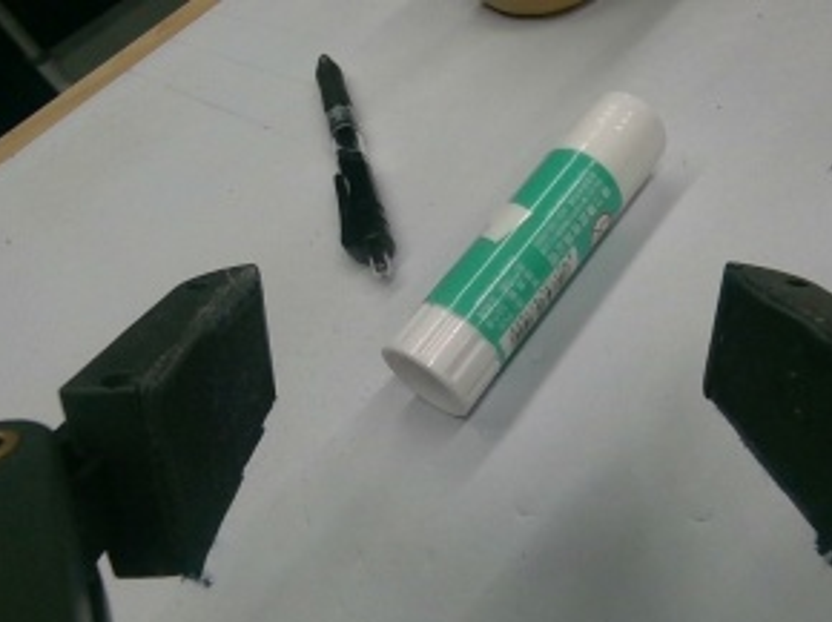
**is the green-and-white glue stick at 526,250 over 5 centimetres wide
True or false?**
False.

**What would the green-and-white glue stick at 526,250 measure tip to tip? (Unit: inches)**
3.9 inches.

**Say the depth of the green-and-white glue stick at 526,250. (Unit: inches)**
5.9 inches.

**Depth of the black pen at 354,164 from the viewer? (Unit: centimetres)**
21.7 centimetres.

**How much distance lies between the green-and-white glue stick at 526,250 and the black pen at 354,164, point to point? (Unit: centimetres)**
9.5 centimetres.

